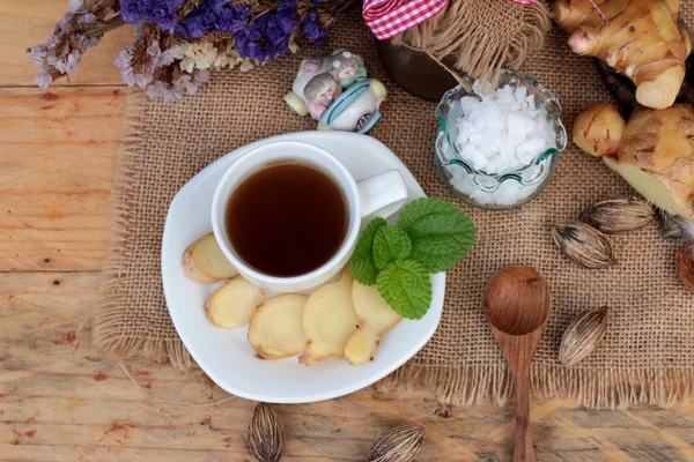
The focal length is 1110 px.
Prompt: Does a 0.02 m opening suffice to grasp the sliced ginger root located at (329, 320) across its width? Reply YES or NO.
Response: NO.

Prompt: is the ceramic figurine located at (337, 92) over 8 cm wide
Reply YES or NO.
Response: NO.

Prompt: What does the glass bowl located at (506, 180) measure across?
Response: 7.9 cm

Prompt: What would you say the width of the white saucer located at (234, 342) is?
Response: That'd be about 15.8 cm.

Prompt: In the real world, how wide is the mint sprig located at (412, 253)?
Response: It's about 6.8 cm across.

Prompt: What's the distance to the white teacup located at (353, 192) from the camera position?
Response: Close to 58.9 cm.

